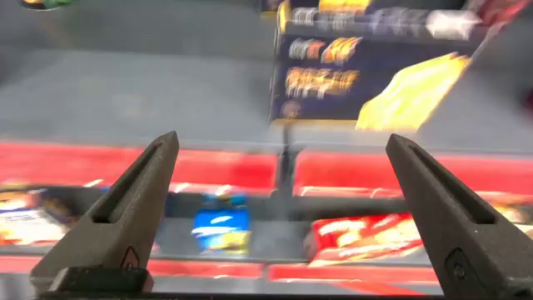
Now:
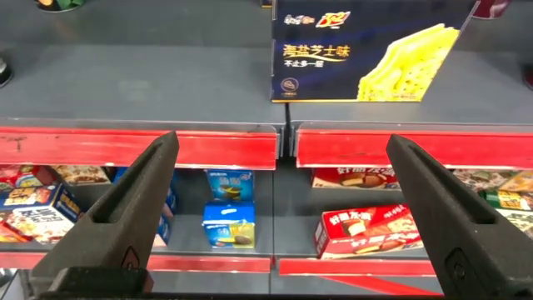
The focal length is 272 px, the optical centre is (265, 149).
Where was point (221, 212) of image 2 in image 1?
[211, 222]
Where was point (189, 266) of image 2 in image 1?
[176, 270]
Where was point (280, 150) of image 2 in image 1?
[278, 173]
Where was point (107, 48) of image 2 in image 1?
[98, 54]
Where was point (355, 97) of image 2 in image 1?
[355, 121]
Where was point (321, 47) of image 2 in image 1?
[327, 71]
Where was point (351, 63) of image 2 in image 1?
[356, 88]
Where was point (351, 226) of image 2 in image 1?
[343, 235]
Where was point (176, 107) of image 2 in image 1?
[173, 123]
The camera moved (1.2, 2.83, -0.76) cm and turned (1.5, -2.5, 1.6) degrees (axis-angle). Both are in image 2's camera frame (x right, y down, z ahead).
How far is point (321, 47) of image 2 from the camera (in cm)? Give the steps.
Same point in image 1: (327, 71)
Lens distortion: small
With the camera's turn undone = (327, 71) rotated by (-1.5, 2.5, -1.6) degrees = (337, 76)
Parallax in y = 76 − 47 = 29 px
Pixels from centre = 76 − 149 = -73 px
Depth = (focal length × move down − pixels from centre × move ahead) / parallax = (272 × 2.83 − (-73) × (-0.76)) / 29 = (769.76 − 55.48) / 29 = 714.28 / 29 = 24.6 cm
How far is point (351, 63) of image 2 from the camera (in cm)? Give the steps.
Same point in image 1: (356, 88)
Lens distortion: small
With the camera's turn undone = (356, 88) rotated by (-1.5, 2.5, -1.6) degrees = (367, 92)
Parallax in y = 92 − 63 = 29 px
Pixels from centre = 92 − 149 = -57 px
Depth = (focal length × move down − pixels from centre × move ahead) / parallax = (272 × 2.83 − (-57) × (-0.76)) / 29 = (769.76 − 43.32) / 29 = 726.44 / 29 = 25.0 cm
